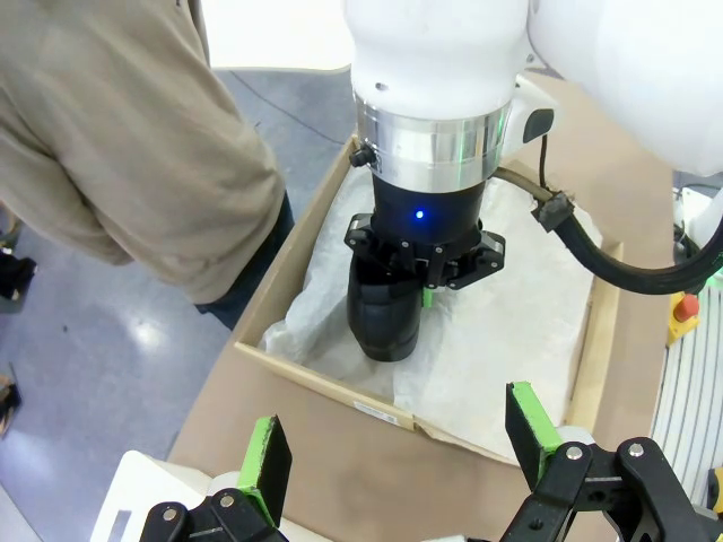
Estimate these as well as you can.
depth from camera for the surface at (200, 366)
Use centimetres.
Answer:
Roughly 159.7 cm from the viewpoint.
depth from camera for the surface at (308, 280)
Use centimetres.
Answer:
Roughly 50.0 cm from the viewpoint.
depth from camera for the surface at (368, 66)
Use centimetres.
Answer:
Roughly 17.4 cm from the viewpoint.
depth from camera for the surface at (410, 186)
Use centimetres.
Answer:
Roughly 22.1 cm from the viewpoint.
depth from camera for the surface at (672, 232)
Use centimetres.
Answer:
Roughly 54.2 cm from the viewpoint.
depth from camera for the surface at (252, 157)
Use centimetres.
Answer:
Roughly 68.8 cm from the viewpoint.
